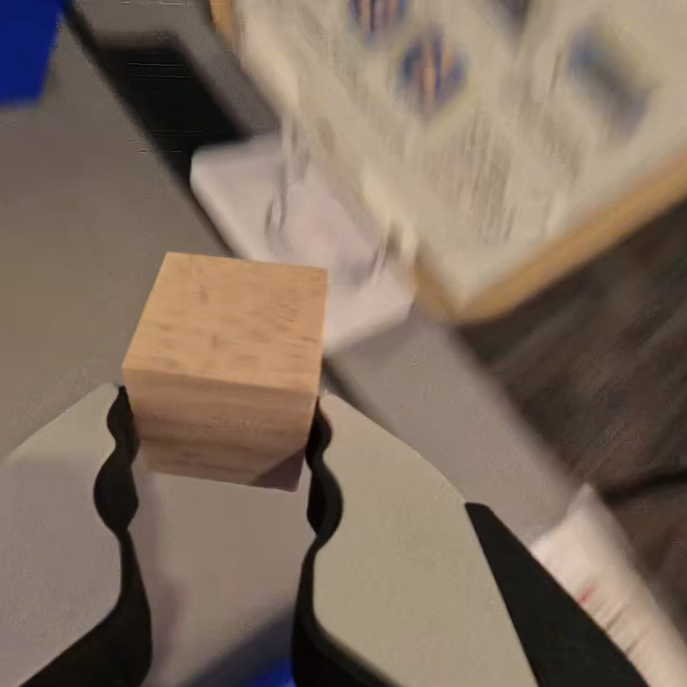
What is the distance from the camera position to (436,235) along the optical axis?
15.71 inches

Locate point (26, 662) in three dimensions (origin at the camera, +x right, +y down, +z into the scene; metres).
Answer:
(-0.037, 0.037, 0.052)

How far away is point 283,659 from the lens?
0.336 metres

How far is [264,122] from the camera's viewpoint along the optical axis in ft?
2.098

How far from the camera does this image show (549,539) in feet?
1.764

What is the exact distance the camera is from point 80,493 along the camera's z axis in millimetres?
81

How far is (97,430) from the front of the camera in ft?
0.324

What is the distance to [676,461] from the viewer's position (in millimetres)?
2180

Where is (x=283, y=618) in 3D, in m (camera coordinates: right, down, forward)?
(-0.042, 0.192, 0.352)

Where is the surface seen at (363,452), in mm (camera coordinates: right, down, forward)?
(3, 22, 105)

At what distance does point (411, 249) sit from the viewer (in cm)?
39.8

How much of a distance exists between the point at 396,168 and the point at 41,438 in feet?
1.136

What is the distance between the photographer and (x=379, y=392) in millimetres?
518

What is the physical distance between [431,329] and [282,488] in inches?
19.39
